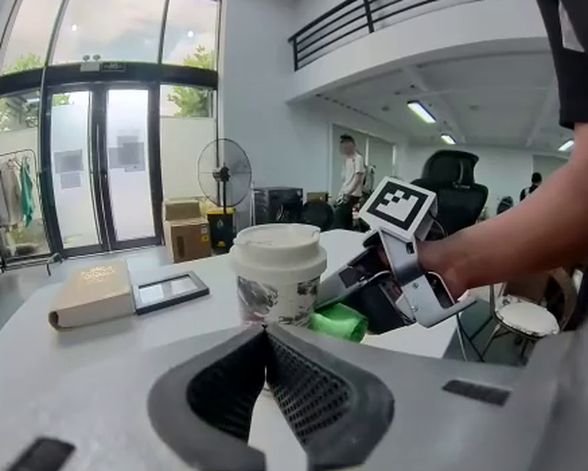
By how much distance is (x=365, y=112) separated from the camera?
4327mm

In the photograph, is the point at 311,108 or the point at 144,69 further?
the point at 311,108

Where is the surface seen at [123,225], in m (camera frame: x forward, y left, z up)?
(2.287, 2.417, 0.123)

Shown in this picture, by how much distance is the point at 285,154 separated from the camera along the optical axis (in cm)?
346.8

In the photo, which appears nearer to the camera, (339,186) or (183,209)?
(183,209)

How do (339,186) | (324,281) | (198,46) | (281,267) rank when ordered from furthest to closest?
(339,186), (198,46), (324,281), (281,267)

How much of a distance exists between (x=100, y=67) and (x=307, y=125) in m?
3.547

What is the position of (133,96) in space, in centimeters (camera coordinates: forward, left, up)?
(191.8, 215.5, 194.8)

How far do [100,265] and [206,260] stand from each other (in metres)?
0.297

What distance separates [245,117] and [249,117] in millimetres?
72

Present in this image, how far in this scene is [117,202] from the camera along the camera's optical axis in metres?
2.168

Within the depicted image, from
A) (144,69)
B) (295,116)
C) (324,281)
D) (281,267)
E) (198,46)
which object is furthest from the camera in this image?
(295,116)

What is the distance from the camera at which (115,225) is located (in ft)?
7.242

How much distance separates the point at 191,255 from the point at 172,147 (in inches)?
65.21

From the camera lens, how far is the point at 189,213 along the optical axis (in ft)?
8.041

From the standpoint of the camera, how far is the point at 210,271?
511 millimetres

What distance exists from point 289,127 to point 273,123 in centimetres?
35.5

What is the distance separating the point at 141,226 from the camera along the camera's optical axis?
247.2cm

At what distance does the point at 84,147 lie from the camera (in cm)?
167.6

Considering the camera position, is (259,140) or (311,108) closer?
(259,140)

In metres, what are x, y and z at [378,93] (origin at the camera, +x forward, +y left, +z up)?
(3.155, -1.616, 2.533)

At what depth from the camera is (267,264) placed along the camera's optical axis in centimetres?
15.5

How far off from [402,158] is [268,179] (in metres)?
4.675
